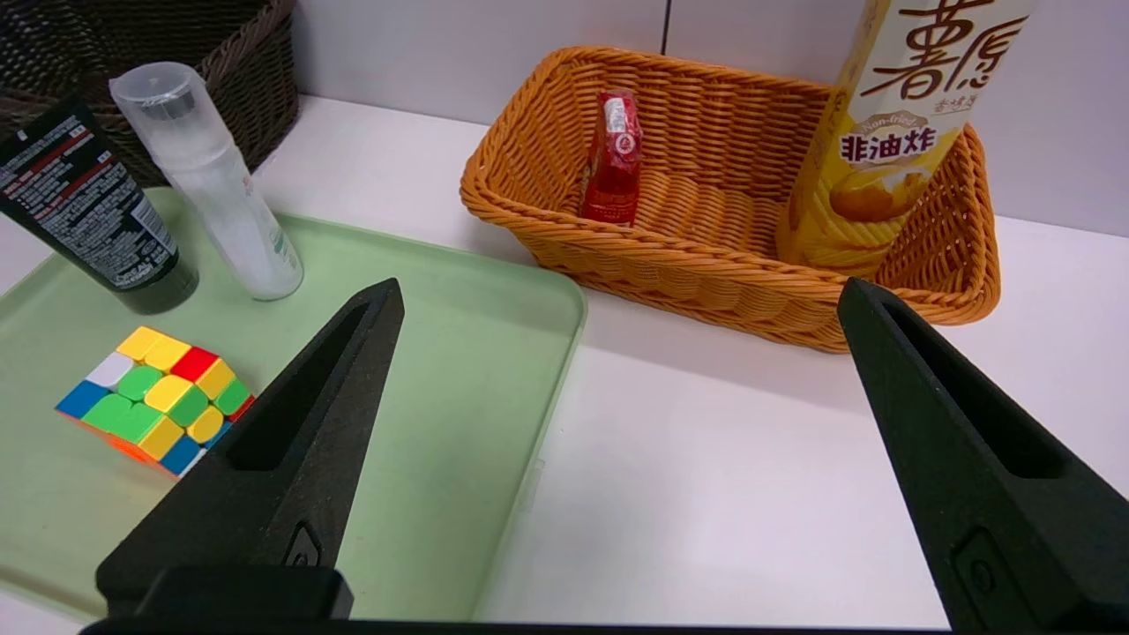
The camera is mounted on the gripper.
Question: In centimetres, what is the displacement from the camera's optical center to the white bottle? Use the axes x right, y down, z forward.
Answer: [-19.8, -11.3, 27.5]

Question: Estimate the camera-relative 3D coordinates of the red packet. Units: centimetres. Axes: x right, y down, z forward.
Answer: [2.6, -7.7, 36.9]

